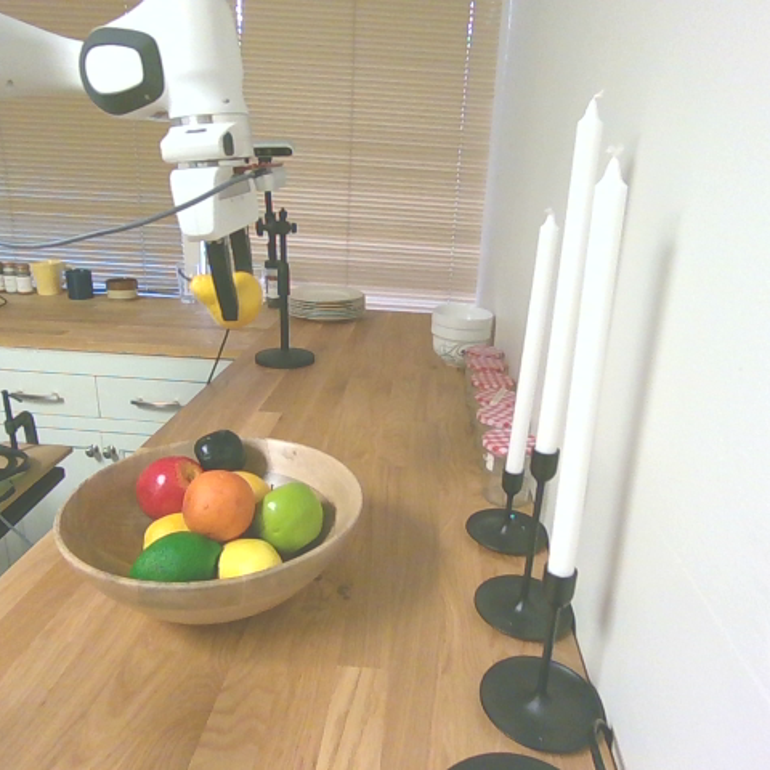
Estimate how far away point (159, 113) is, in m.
0.720
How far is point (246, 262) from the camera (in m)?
0.784
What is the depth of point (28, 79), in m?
0.765
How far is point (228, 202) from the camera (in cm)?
69.6
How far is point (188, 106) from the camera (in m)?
0.656
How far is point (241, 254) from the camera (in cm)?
78.1
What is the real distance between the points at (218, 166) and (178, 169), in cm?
4.0
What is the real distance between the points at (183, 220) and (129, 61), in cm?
17.4
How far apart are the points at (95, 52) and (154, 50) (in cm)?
6.6
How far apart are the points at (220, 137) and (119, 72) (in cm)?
13.0
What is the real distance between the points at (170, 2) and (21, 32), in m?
0.249
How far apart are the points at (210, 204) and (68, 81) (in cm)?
33.8
